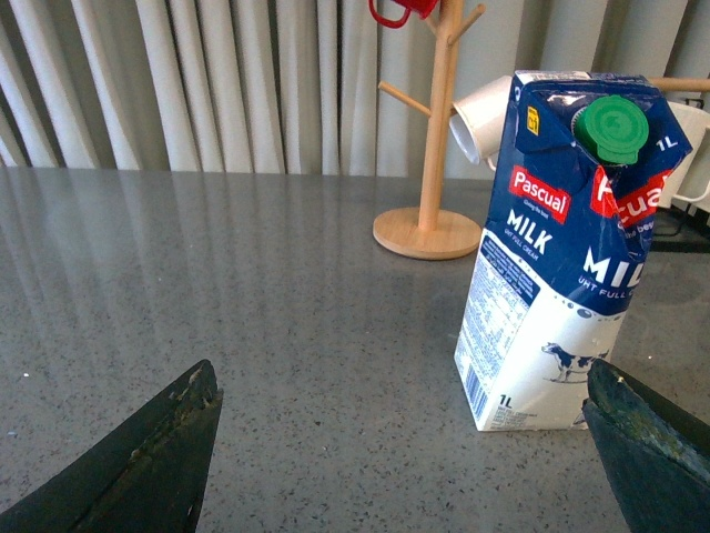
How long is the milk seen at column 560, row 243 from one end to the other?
Roughly 205 millimetres.

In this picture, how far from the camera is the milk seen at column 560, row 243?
Roughly 217 millimetres.

